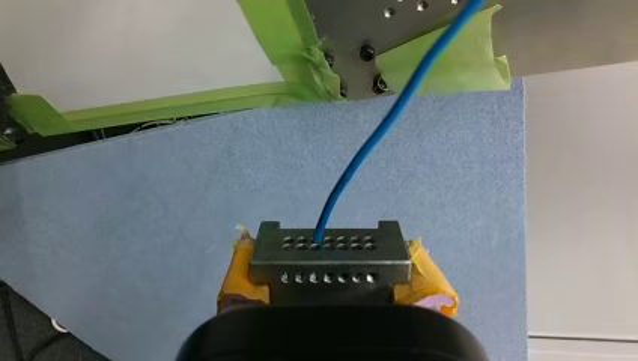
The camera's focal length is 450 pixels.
Is it more than 0.2 meters from the camera to the spot at 620,74? Yes
How far does the blue board located at 152,211 lie from the point of view of this shot in m? Digits only. 0.488
Say the depth of the spot at 215,181. Answer in m. Digits only. 0.454
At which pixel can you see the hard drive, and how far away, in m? Not in the image
